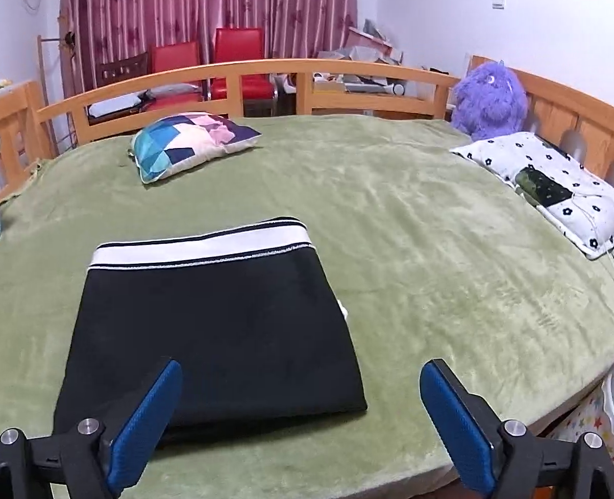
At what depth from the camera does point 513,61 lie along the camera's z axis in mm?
1002

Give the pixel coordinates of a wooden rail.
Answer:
[235, 91]

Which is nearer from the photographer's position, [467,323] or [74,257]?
[467,323]

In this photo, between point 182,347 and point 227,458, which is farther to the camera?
point 182,347

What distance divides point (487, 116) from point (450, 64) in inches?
26.08

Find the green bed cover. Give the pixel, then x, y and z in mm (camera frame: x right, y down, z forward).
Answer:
[448,284], at (215, 51, 444)

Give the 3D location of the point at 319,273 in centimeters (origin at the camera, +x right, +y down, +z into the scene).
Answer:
(1.4, 2.8, 36.6)

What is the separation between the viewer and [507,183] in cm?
82.7

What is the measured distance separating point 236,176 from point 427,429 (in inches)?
26.28

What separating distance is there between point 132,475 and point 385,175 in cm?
79.9

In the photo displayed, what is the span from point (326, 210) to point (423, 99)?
3.492ft

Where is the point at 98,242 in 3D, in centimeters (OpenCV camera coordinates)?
(-40.8, -2.1, 52.3)

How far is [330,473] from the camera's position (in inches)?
9.48

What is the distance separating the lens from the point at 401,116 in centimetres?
132.3

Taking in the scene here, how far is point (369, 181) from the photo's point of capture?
2.414 ft

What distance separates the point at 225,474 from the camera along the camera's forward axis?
0.231 metres

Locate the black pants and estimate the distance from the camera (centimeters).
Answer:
[218, 335], 30.8 centimeters

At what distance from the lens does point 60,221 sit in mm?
594

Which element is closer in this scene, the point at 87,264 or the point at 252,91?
the point at 87,264

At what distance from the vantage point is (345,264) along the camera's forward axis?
483mm
